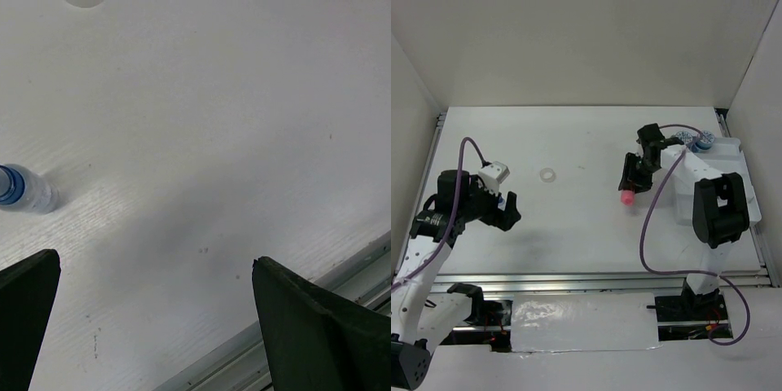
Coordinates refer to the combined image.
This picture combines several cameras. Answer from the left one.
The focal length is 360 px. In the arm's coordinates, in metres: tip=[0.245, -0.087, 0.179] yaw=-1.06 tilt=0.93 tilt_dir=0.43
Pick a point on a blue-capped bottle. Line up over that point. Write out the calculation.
Blue-capped bottle: at (13, 184)
Spot straight below the gripper: (140, 249)
Error right in the picture ≈ -0.077 m
Error up in the picture ≈ 0.040 m
Picture right, in the arm's axes = (cos(yaw), sin(yaw)) = (cos(-1.06), sin(-1.06)) = (0.489, -0.872)
Picture up, in the arm's axes = (-sin(yaw), cos(yaw)) = (0.872, 0.489)
Move = error right × picture right + error up × picture up = -0.077 × (0.489, -0.872) + 0.040 × (0.872, 0.489) = (-0.003, 0.087) m
Target = tip + move = (0.245, -0.087) + (-0.003, 0.087) = (0.242, 0.000) m
Length of the move = √((-0.003)² + 0.087²) = 0.087 m
Lined up before moving (within 0.02 m)? 0.087 ≥ 0.02, so no
